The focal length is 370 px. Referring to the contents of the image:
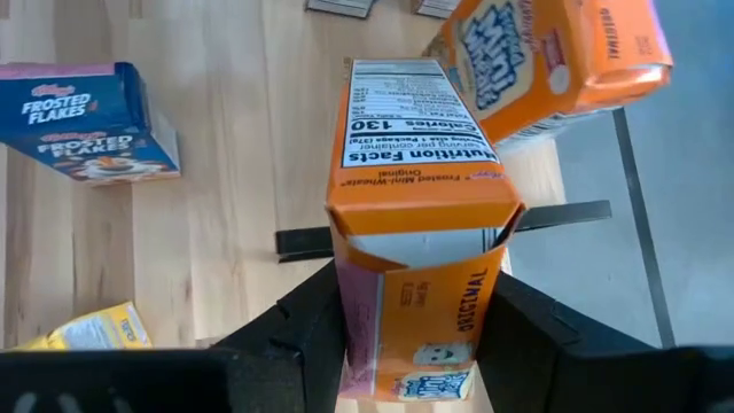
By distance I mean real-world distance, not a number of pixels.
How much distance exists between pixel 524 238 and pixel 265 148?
1273 mm

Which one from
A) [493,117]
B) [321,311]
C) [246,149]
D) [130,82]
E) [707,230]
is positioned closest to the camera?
[321,311]

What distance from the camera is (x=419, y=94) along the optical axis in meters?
0.106

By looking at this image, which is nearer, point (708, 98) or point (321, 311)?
point (321, 311)

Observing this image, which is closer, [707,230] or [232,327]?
[232,327]

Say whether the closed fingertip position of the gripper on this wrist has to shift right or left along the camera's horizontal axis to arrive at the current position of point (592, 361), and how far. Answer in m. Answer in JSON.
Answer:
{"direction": "right", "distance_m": 0.019}

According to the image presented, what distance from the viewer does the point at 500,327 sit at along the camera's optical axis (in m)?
0.078

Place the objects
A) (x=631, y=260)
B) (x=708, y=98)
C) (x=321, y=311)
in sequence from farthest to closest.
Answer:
(x=708, y=98)
(x=631, y=260)
(x=321, y=311)

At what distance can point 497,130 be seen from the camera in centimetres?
16.7

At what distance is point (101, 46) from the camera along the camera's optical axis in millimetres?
331

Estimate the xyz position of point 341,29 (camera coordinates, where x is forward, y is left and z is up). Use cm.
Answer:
(23.4, 2.1, 11.3)

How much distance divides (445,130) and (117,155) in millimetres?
260

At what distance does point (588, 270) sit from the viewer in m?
1.477

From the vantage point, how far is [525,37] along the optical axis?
0.470 ft

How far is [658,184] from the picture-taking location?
165.1 cm

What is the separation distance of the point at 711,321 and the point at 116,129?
2.198 metres

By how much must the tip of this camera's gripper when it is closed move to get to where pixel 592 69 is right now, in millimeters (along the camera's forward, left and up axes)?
(13, -61, 64)

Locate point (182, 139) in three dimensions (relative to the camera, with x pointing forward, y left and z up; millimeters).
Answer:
(338, 175, 62)

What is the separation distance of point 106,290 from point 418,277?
0.332 m

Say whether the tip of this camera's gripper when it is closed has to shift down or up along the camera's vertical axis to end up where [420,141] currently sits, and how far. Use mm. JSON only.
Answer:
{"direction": "up", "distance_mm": 33}

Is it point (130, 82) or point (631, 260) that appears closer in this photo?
point (130, 82)

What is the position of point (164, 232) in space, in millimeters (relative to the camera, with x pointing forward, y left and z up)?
(322, 182, -22)

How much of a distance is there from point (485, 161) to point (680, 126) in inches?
87.94

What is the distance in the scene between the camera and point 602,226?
1.530 metres

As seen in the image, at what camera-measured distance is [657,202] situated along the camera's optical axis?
163.4cm

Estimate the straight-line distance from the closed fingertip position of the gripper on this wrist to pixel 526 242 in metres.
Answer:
1.436

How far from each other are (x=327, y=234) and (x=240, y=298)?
7.55 inches
